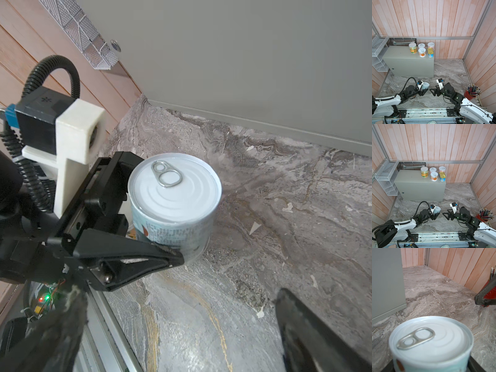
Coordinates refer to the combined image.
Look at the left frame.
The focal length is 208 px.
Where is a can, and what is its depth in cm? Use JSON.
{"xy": [174, 199], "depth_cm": 16.1}
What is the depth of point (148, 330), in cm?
28.4
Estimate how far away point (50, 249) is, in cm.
16.0
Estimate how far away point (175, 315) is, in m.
0.275
